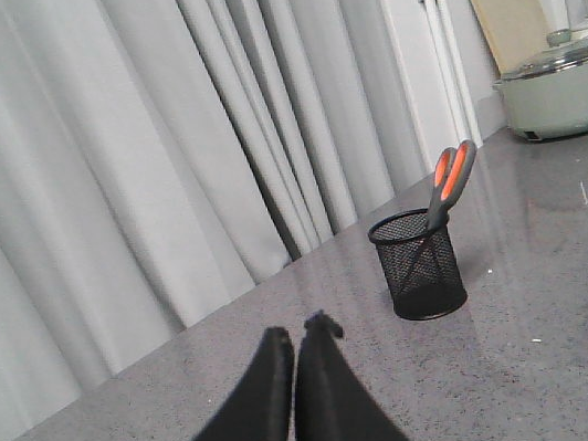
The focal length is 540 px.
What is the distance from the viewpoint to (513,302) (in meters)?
0.558

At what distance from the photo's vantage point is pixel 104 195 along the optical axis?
72.9 centimetres

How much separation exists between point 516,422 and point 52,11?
0.658 m

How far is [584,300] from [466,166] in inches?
6.78

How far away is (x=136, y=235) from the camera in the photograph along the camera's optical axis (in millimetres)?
741

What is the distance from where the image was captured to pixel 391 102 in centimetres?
110.9

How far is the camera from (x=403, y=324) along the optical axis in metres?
0.584

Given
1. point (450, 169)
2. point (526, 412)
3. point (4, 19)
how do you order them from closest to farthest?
point (526, 412)
point (450, 169)
point (4, 19)

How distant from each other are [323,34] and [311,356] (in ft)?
3.172

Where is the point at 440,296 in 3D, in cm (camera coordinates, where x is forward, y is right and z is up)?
(57.1, 15.3, -8.0)

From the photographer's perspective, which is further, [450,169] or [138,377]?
[138,377]

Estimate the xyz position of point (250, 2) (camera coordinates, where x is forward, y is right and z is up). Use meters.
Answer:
(0.881, -0.071, 0.353)

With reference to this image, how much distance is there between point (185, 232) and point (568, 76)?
0.752 metres

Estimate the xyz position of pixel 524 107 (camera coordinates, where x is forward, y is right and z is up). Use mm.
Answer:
(1086, 458, 224)

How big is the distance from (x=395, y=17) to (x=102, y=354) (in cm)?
83.4

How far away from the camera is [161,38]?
0.790 meters

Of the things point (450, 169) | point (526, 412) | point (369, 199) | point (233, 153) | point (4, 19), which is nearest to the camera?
point (526, 412)

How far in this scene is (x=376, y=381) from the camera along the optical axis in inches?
19.91

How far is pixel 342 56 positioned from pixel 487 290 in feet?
1.866

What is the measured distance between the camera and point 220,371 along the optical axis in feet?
2.020

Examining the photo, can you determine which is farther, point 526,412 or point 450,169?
point 450,169

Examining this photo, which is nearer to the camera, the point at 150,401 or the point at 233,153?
the point at 150,401

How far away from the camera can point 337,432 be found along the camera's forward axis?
7.5cm
